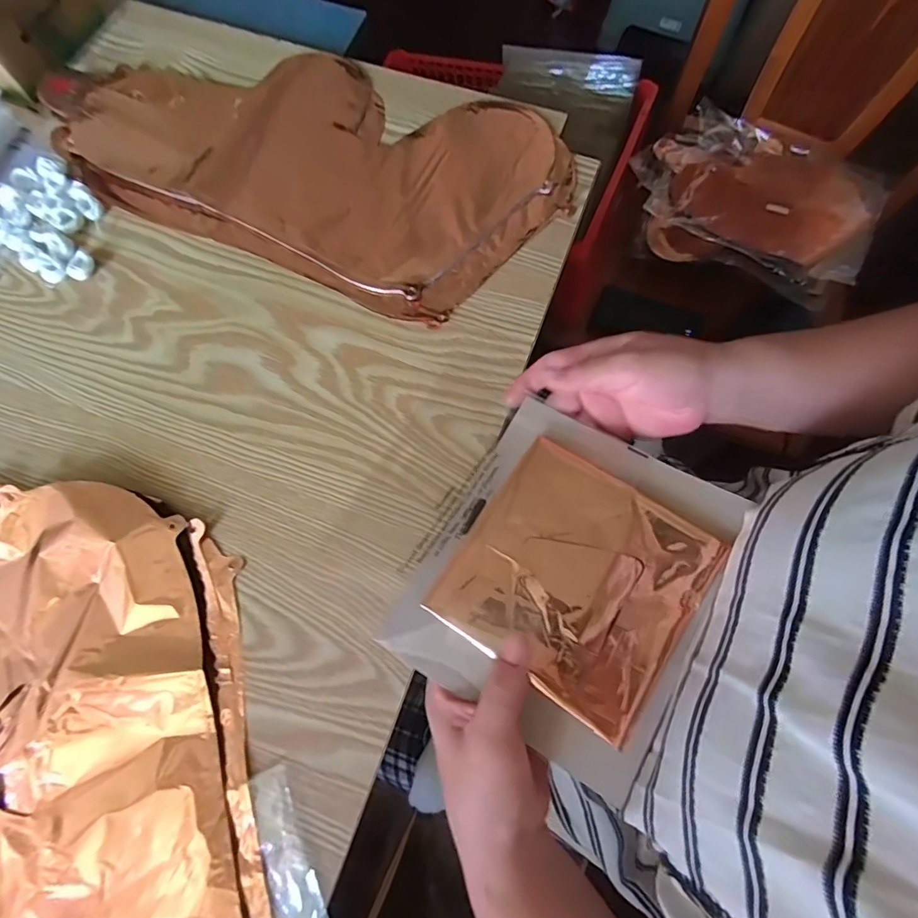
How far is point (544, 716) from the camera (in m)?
0.286
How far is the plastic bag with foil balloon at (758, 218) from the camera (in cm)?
72.1
